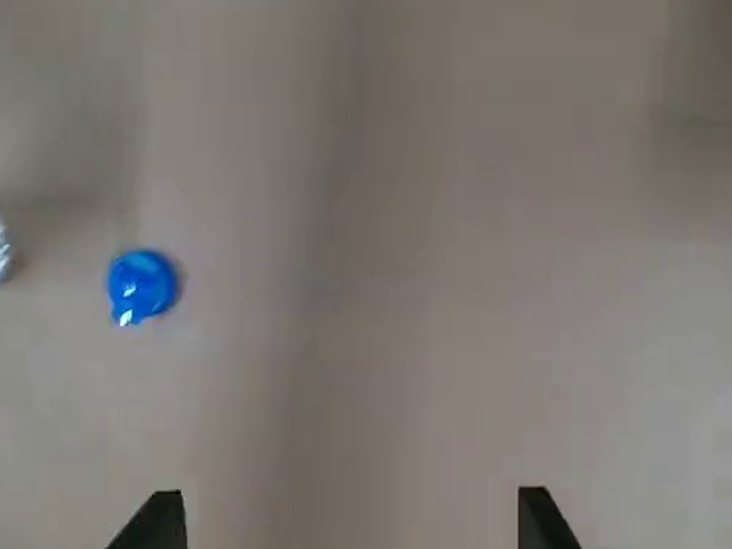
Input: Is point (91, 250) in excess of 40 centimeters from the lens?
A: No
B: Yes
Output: B: Yes
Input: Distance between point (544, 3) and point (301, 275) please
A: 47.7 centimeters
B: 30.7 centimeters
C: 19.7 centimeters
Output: B: 30.7 centimeters
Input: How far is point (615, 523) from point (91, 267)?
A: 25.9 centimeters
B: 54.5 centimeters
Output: B: 54.5 centimeters
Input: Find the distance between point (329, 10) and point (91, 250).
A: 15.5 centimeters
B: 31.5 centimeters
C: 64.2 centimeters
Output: B: 31.5 centimeters
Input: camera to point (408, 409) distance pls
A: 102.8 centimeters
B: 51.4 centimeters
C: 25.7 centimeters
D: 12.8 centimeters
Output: B: 51.4 centimeters
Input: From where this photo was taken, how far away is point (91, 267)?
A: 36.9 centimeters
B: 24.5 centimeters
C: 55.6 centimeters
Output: C: 55.6 centimeters
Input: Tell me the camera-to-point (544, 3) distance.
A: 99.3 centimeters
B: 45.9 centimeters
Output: B: 45.9 centimeters
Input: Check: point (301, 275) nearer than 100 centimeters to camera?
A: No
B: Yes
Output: B: Yes
